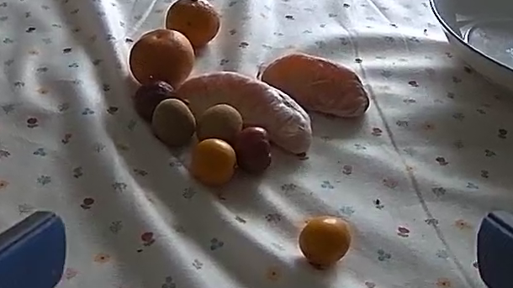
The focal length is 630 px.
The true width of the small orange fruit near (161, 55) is 4.2 centimetres.
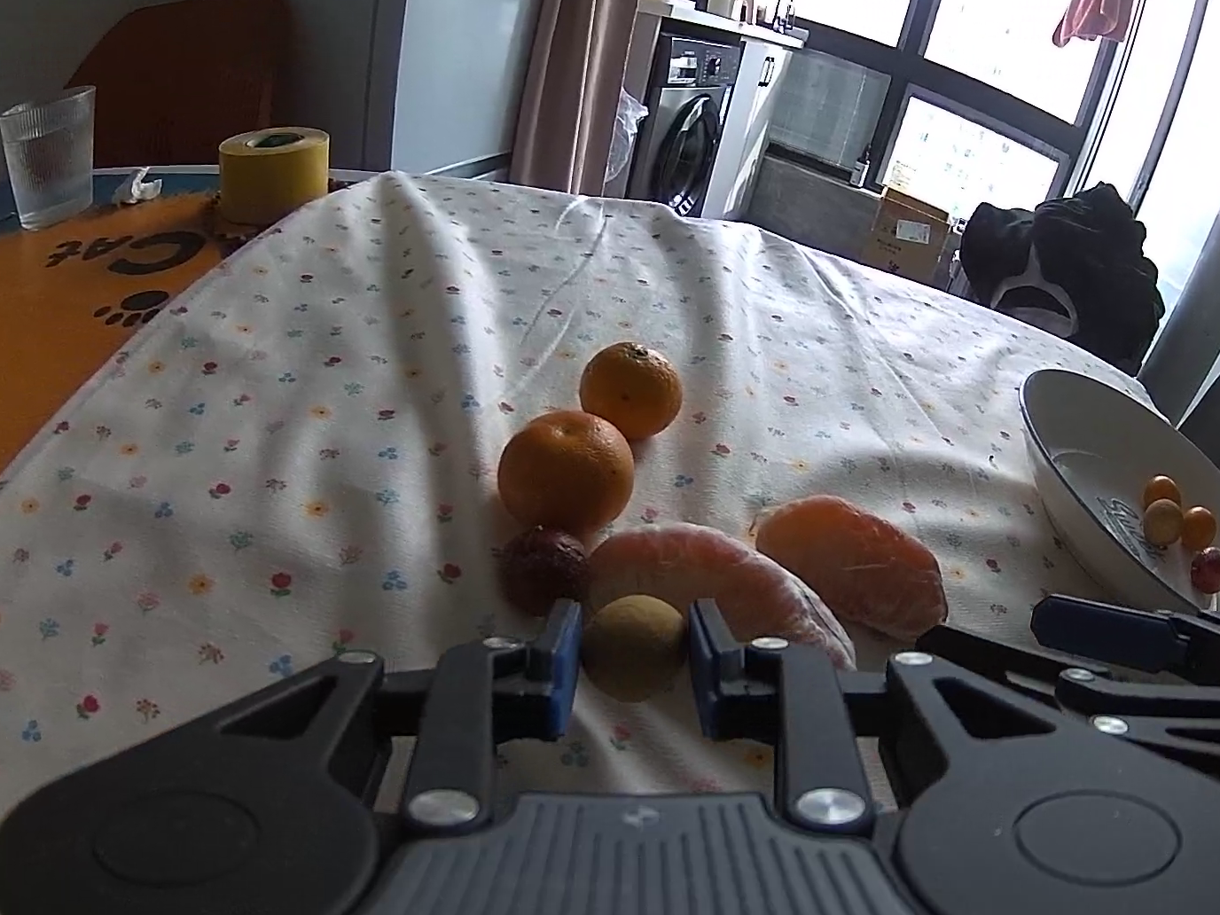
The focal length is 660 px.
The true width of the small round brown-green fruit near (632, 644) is 2.1 centimetres.
